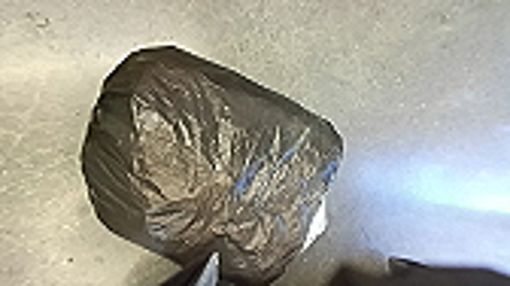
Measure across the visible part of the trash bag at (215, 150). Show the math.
True size ≈ 25.7 cm
Opposite edges: (165, 257), (248, 81)
Apparent size = sqrt((248 - 165)^2 + (257 - 81)^2) = 195 px
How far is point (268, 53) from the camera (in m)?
0.589
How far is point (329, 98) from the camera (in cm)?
65.7
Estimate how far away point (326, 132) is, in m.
0.413
